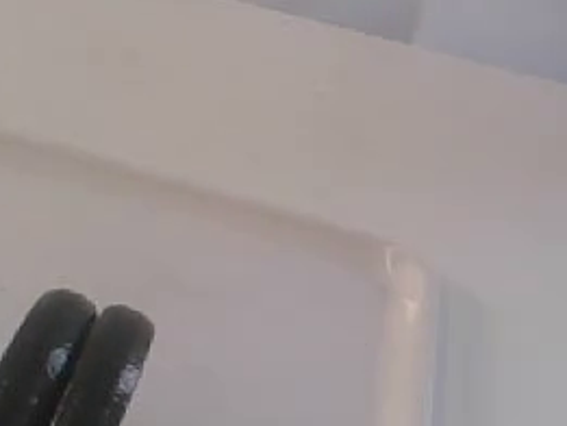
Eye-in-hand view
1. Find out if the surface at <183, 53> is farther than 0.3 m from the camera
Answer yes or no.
Yes.
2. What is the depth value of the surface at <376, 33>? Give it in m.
0.668 m.
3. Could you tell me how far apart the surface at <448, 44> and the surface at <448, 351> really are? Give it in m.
0.318 m.
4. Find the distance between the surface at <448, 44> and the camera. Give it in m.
0.661 m.
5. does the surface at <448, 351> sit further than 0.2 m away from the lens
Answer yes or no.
Yes.
